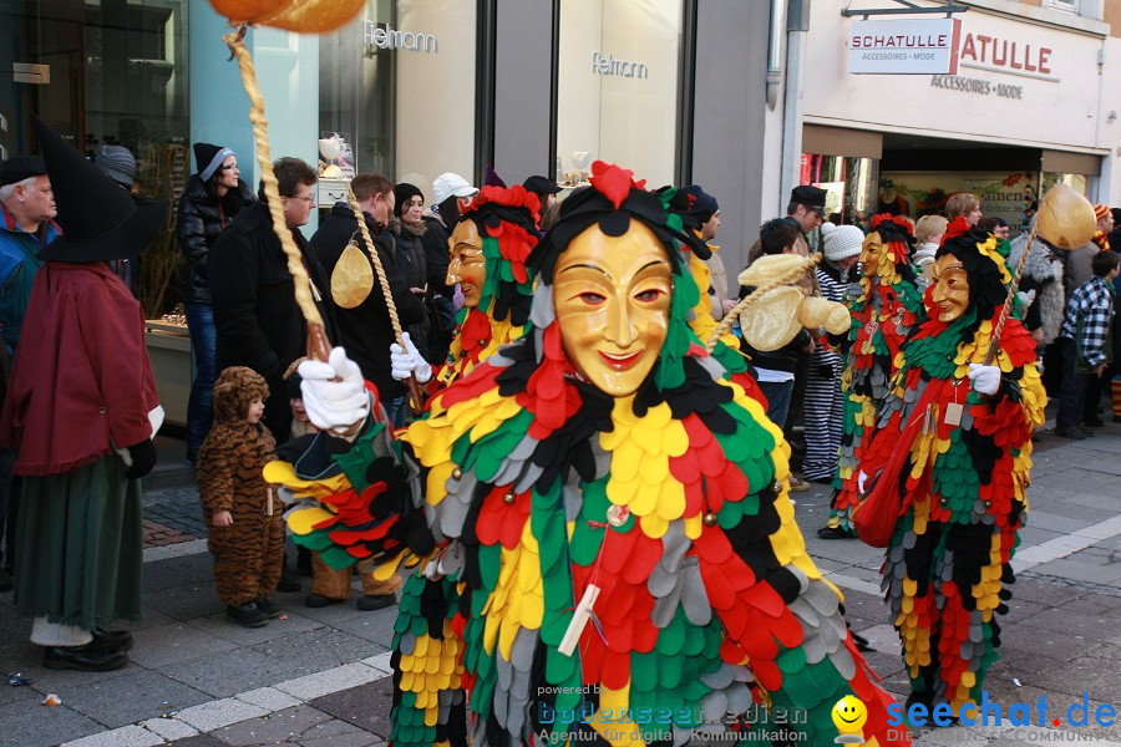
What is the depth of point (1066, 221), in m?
4.910
